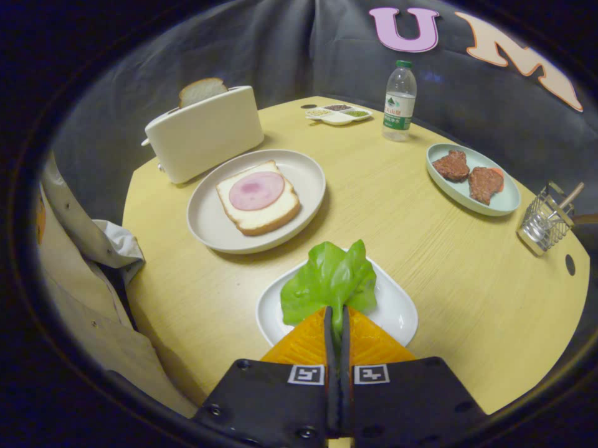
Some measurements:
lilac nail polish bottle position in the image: not in the image
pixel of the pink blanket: can't see any pink blanket
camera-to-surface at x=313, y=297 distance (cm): 15.2
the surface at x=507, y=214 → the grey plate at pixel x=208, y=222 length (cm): 49.4
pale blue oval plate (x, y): x=502, y=204
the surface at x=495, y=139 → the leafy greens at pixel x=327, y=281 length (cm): 59.6
